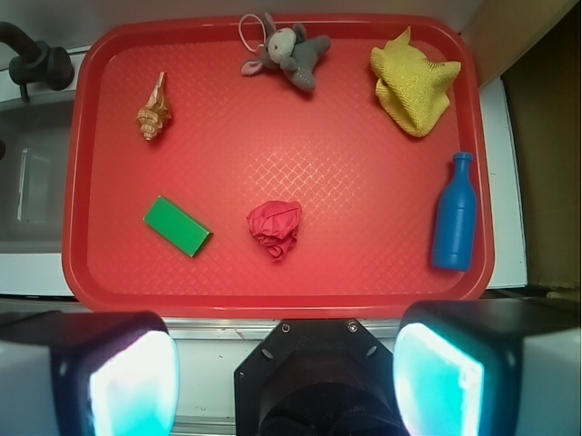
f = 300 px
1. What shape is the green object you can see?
A rectangular block
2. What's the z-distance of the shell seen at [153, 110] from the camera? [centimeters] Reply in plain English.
The shell seen at [153, 110] lies at roughly 28.4 centimetres from the camera.
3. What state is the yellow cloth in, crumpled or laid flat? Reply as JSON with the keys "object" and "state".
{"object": "yellow cloth", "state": "crumpled"}
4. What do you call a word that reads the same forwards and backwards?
A palindrome
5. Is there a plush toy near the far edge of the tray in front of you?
Yes, there is.
